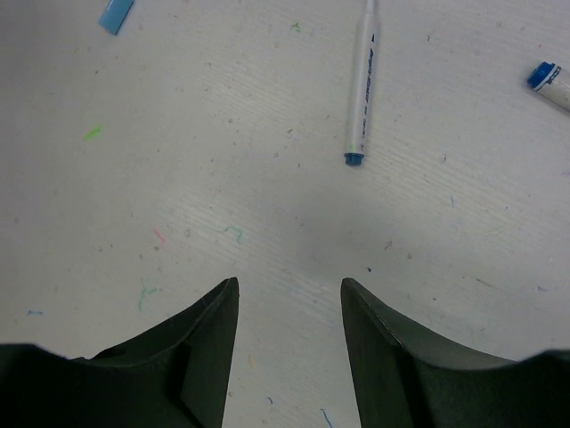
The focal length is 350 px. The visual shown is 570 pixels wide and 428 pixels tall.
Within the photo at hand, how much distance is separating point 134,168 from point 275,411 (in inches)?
8.25

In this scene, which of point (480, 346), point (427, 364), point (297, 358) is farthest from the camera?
point (297, 358)

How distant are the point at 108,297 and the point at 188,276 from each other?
0.243 ft

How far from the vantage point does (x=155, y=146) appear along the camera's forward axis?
0.858 ft

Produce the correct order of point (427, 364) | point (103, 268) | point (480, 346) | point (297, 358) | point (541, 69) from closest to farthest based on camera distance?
point (427, 364), point (541, 69), point (480, 346), point (297, 358), point (103, 268)

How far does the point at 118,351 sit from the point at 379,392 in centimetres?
6.4

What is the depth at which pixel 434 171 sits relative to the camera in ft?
0.725

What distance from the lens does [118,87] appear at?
0.265 m

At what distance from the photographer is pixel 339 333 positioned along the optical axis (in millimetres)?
240

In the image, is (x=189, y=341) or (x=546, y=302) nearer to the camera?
(x=189, y=341)

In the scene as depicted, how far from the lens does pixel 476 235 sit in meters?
0.218

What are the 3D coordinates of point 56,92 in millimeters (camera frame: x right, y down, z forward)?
(-189, -102, 277)

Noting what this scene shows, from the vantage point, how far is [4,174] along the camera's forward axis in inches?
11.53

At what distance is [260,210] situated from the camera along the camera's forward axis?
247 millimetres

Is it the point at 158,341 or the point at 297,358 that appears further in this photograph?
the point at 297,358

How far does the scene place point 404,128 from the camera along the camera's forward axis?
223 mm

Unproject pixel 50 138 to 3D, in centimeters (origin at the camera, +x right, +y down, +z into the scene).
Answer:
(-19.6, -6.6, 28.1)

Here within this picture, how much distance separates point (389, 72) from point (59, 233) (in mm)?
282

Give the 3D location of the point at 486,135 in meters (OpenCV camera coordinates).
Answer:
(0.119, -0.052, 0.213)

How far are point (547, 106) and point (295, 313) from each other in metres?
0.204

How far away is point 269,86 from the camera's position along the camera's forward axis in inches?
9.46

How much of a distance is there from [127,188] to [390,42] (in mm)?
214

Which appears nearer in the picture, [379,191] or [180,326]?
[180,326]
